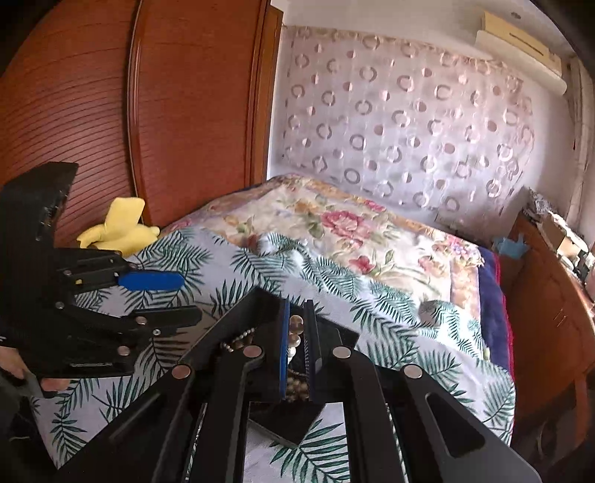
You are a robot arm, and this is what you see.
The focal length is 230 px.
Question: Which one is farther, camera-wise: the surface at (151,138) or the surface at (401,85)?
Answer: the surface at (401,85)

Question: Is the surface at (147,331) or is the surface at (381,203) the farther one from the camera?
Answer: the surface at (381,203)

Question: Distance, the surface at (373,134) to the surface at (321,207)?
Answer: 39.8 inches

